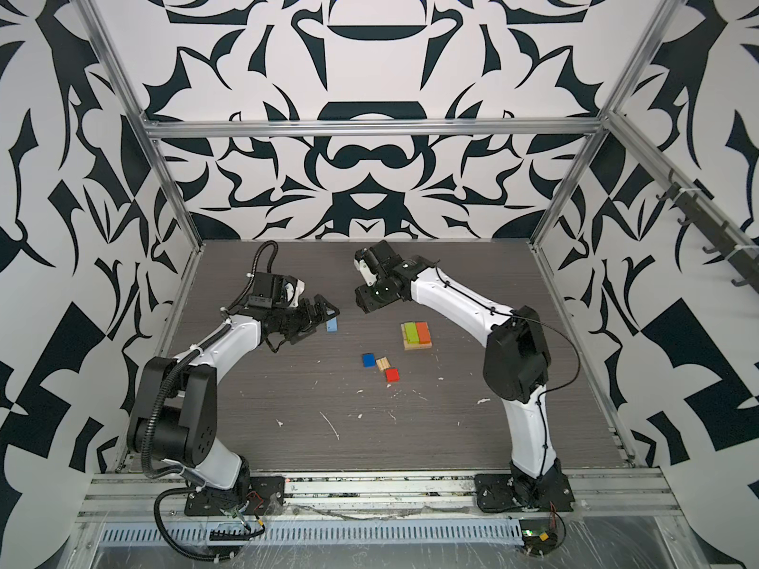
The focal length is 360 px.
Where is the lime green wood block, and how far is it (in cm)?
(410, 327), 99.2 cm
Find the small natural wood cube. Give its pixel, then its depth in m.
(383, 363), 0.935 m
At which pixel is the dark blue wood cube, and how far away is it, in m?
(369, 360), 0.943 m
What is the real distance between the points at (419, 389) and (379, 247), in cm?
39.7
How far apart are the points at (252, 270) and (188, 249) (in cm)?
64.6
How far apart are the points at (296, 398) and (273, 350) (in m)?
0.212
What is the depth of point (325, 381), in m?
0.918
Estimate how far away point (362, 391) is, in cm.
90.3
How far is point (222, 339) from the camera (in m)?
0.561
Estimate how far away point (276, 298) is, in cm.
75.5
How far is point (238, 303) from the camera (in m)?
0.729
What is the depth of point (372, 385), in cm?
91.4
